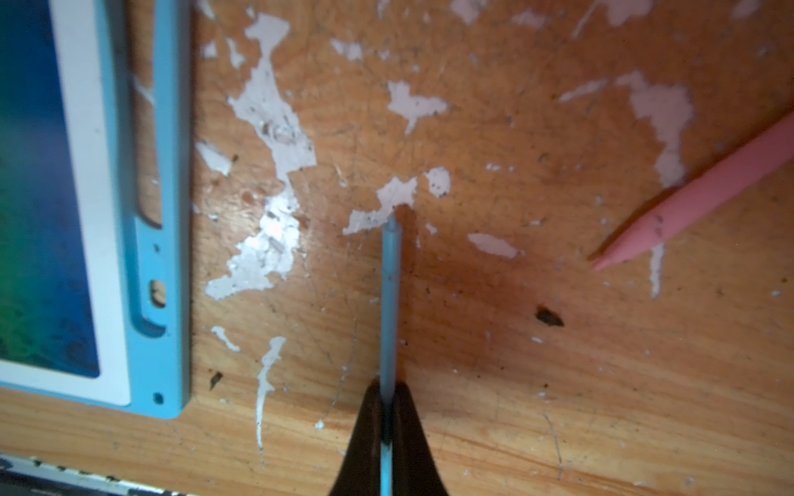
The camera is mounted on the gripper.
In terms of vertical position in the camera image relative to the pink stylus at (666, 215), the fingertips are further down.
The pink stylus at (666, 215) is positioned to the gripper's right.
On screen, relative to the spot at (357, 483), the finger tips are higher.
